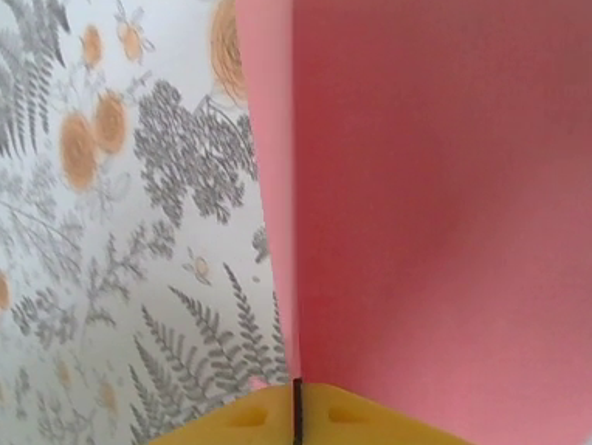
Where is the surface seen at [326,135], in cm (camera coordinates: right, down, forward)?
(0.9, -2.5, 17.1)

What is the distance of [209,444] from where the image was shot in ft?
0.240

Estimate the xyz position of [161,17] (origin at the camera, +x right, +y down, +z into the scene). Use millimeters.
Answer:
(-55, -83, 240)

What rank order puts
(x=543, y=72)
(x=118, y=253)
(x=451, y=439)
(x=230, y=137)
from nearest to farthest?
(x=451, y=439) → (x=543, y=72) → (x=230, y=137) → (x=118, y=253)

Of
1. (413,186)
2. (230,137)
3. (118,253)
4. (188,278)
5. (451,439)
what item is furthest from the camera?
(118,253)

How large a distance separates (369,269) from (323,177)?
0.029 metres

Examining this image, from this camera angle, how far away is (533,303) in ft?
0.467

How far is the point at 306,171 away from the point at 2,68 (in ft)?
0.947

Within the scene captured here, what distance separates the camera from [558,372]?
142 mm

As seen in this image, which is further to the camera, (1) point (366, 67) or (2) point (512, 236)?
(1) point (366, 67)

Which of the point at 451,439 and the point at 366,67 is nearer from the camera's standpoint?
the point at 451,439

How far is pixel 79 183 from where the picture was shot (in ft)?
1.040

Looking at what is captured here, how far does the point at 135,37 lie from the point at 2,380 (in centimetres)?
32.4

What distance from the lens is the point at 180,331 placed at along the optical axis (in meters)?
0.265

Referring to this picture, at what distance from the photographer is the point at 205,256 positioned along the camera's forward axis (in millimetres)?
243

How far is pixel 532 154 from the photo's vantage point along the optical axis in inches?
5.42

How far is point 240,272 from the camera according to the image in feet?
0.746

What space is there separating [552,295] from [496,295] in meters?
0.013

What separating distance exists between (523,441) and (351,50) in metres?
0.109

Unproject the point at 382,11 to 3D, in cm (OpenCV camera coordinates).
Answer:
(2.3, -5.6, 15.8)

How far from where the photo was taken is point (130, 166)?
0.903ft

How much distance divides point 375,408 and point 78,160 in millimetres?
270

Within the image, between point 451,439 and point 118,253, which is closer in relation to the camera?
point 451,439
